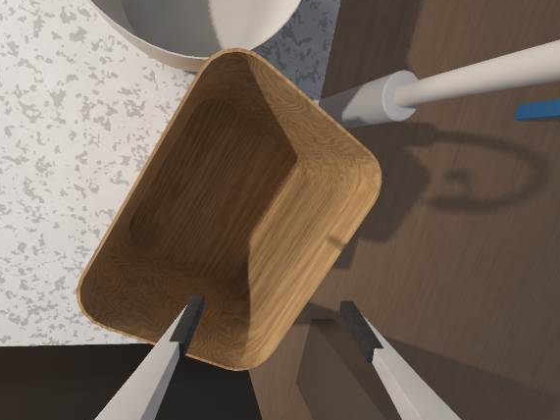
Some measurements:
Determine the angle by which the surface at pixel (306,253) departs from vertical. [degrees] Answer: 0
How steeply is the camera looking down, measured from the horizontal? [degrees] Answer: 68
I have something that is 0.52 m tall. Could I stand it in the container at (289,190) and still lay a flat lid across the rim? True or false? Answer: false
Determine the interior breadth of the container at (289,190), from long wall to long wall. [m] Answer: 0.22
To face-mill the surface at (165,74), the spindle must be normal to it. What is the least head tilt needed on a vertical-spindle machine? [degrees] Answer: 0
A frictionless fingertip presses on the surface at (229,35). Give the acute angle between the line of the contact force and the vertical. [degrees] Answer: 0
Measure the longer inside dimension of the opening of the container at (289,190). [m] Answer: 0.29
